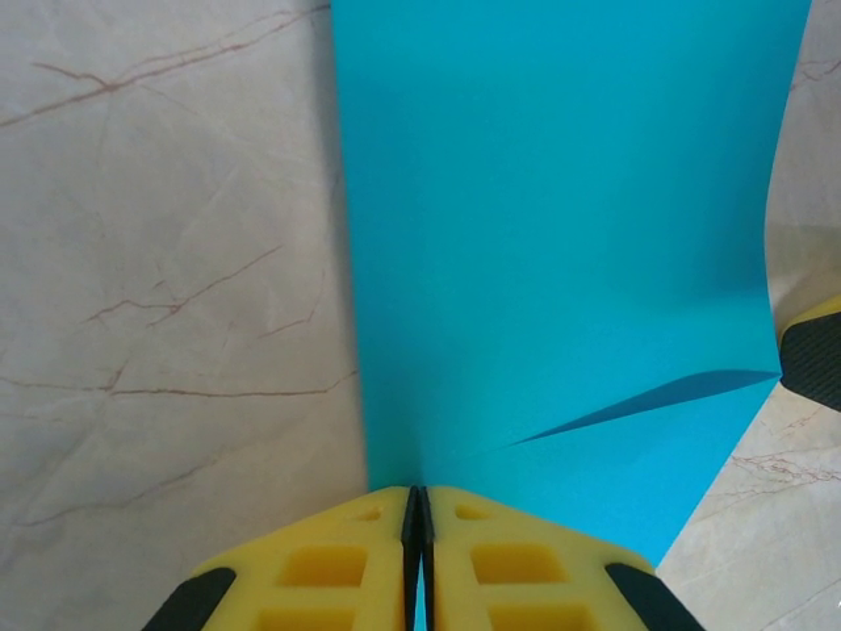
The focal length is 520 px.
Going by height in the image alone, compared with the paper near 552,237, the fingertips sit lower.
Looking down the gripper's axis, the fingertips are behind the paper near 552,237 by 21 mm.
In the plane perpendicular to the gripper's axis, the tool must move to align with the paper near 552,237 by 24 mm right and 45 mm up.
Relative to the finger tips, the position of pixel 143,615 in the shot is lower.
